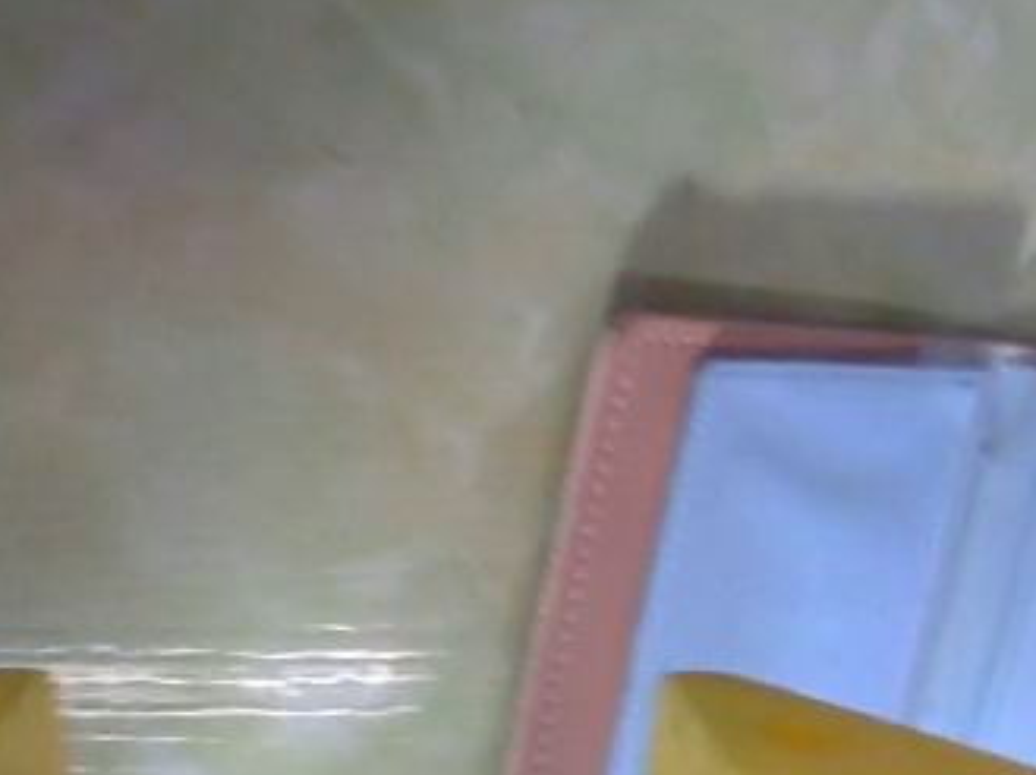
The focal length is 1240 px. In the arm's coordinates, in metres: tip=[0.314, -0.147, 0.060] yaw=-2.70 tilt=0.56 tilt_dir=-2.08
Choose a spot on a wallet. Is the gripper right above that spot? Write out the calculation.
Wallet: at (1024, 552)
Where the gripper would land: (155, 457)
Error right in the image ≈ 0.138 m
Error up in the image ≈ -0.033 m
Image right, in the arm's axes = (cos(yaw), sin(yaw)) = (cos(-2.70), sin(-2.70)) = (-0.904, -0.427)
Image up, in the arm's axes = (-sin(yaw), cos(yaw)) = (0.427, -0.904)
Move = error right × image right + error up × image up = 0.138 × (-0.904, -0.427) + (-0.033) × (0.427, -0.904) = (-0.139, -0.029) m
New position = tip + move = (0.314, -0.147) + (-0.139, -0.029) = (0.175, -0.176) m
Distance to move = √((-0.139)² + (-0.029)²) = 0.142 m
Lined up (within 0.02 m)? 0.142 ≥ 0.02, so no
